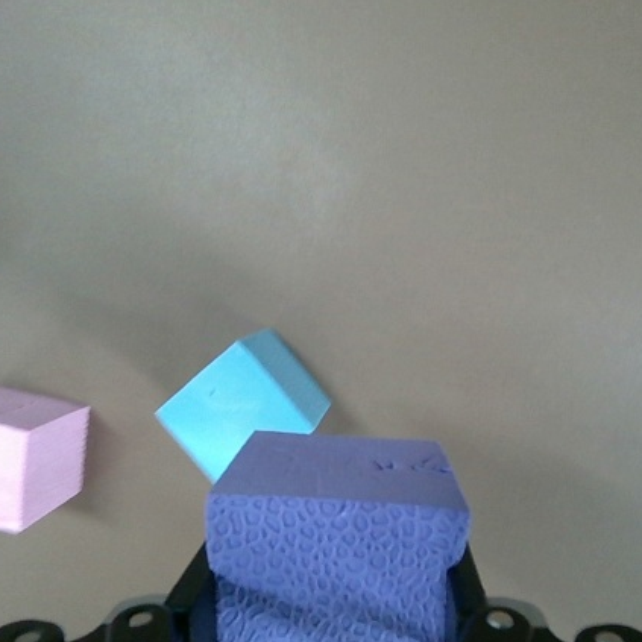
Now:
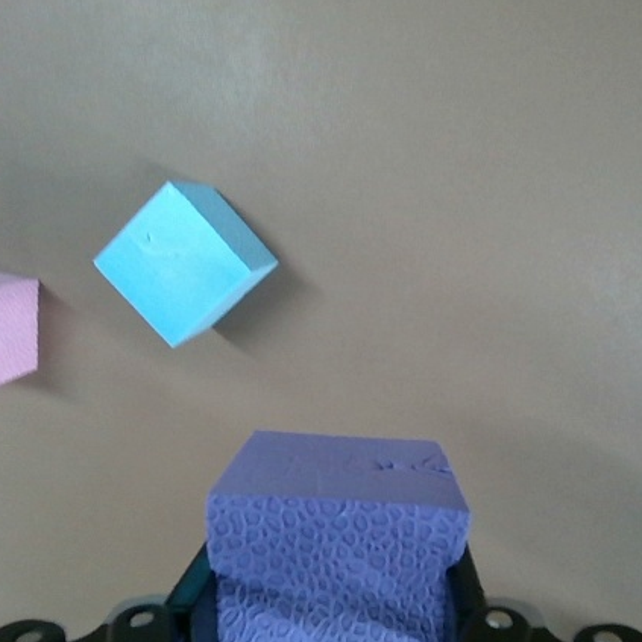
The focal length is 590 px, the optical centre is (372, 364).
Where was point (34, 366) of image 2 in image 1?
[78, 490]
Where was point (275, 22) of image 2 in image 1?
[342, 179]
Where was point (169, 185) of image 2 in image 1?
[238, 343]
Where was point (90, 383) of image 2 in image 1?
[133, 510]
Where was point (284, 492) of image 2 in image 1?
moved
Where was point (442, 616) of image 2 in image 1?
moved
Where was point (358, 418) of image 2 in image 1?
hidden
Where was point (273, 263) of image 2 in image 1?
[327, 406]
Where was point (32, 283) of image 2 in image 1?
[85, 409]
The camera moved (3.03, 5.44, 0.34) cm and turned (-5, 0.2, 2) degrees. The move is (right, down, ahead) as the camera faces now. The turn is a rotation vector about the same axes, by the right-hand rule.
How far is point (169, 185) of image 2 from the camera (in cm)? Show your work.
Match in image 1: (238, 343)
Lens distortion: small
Without the rotation = (238, 343) rotated by (5, -0.2, -2) degrees = (233, 296)
Shift in y = 296 - 185 = 111 px
Pixels from centre = 296 - 364 = -68 px
Depth = (focal length × move down - pixels from centre × move ahead) / shift = (590 × 5.44 - (-68) × 0.34) / 111 = (3209.6 - (-23.12)) / 111 = 3232.72 / 111 = 29.1 cm
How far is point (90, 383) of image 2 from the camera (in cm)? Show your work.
Match in image 1: (133, 510)
Lens distortion: small
Without the rotation = (133, 510) rotated by (5, -0.2, -2) degrees = (139, 465)
Shift in y = 465 - 383 = 82 px
Pixels from centre = 465 - 364 = 101 px
Depth = (focal length × move down - pixels from centre × move ahead) / shift = (590 × 5.44 - 101 × 0.34) / 82 = (3209.6 - 34.34) / 82 = 3175.26 / 82 = 38.7 cm
